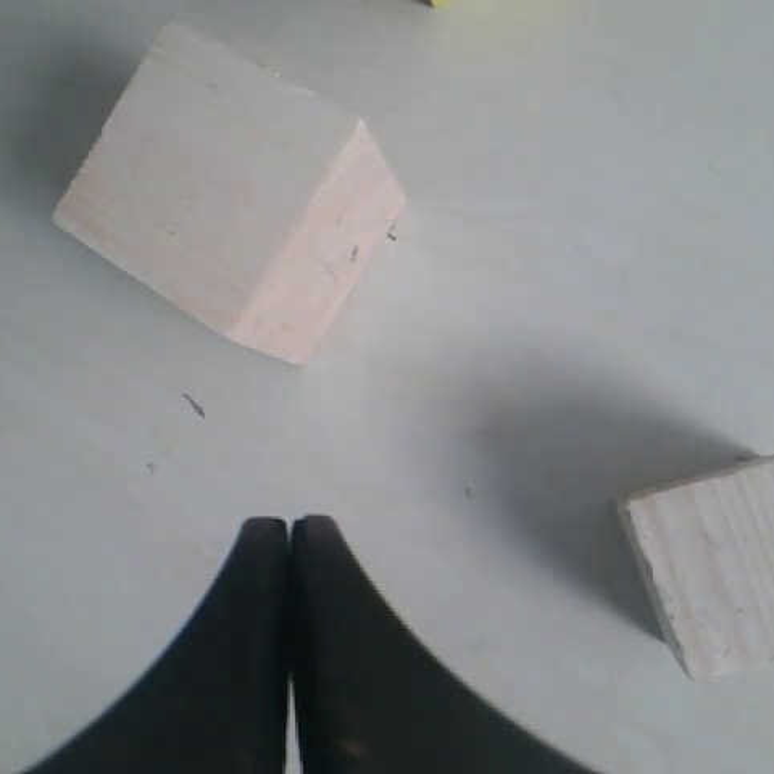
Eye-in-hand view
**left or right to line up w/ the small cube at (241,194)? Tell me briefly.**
Should be left.

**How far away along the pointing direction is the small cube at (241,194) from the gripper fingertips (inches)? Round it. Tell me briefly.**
Close to 6 inches.

